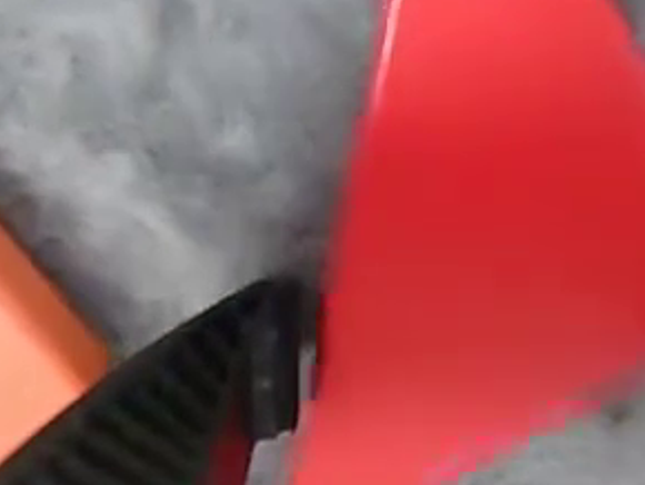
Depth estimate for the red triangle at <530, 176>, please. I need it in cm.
10.4
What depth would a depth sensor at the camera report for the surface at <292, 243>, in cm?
11.9
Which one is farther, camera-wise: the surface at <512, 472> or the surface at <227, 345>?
surface at <512, 472>
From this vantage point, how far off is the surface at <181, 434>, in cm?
9.9
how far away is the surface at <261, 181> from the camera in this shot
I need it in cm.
11.5
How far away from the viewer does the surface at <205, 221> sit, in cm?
11.8
